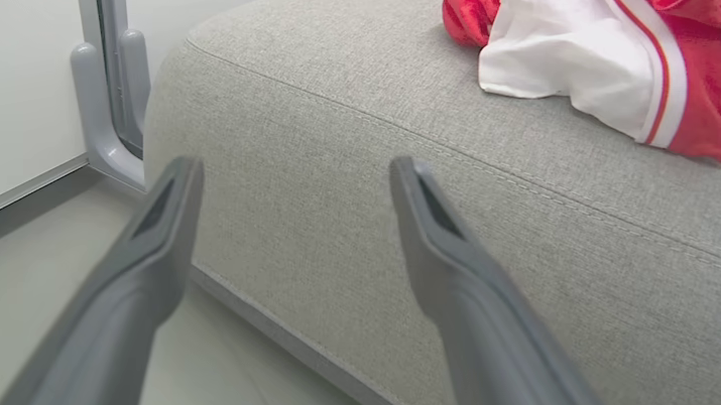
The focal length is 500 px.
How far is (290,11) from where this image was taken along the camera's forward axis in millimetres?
431

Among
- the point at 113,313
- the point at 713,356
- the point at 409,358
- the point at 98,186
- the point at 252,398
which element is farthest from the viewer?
the point at 98,186

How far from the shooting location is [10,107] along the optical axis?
0.546 meters

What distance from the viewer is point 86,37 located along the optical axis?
0.596 metres

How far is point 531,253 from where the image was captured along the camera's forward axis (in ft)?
0.974

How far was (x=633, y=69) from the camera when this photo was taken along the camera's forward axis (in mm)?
287

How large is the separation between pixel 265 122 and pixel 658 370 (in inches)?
11.22

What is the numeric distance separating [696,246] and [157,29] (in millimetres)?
702

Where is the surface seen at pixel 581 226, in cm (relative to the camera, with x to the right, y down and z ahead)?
(12.2, 1.2, 28.8)

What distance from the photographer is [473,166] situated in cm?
31.0

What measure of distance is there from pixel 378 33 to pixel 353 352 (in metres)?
0.260

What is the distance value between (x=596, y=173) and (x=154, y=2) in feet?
2.088

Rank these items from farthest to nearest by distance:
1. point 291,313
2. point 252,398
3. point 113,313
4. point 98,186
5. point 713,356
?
point 98,186 → point 252,398 → point 291,313 → point 713,356 → point 113,313

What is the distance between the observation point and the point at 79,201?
0.706m

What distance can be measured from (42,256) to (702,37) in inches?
28.25

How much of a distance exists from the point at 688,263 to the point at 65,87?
671 millimetres

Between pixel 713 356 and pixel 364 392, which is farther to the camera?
pixel 364 392

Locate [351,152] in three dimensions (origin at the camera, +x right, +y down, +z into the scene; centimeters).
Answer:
(-0.6, -3.5, 33.9)

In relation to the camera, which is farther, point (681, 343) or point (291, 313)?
point (291, 313)

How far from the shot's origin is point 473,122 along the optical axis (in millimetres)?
323

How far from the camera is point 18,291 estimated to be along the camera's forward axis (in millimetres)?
574

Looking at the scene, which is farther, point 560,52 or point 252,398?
point 252,398

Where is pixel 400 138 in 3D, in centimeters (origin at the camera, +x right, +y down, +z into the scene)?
(2.7, -4.3, 32.7)
